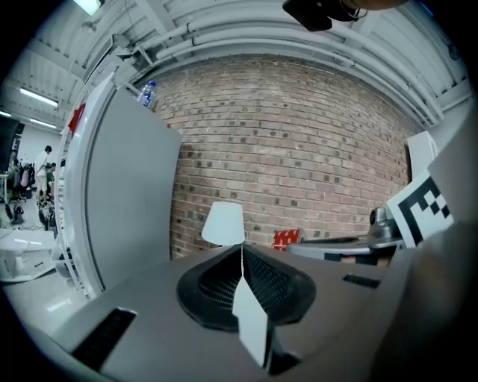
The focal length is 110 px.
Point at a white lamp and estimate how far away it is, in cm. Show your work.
Pixel: (222, 228)
Edges: (205, 223), (243, 223)
Size in the image = 243 - 205 = 38 px
Actual size ~ 17.2 cm
Depth = focal length * actual size / size in the image = 110 * 17.2 / 38 = 49.8 cm
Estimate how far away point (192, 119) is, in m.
0.735
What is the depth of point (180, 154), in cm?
73.6
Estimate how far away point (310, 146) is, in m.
0.625
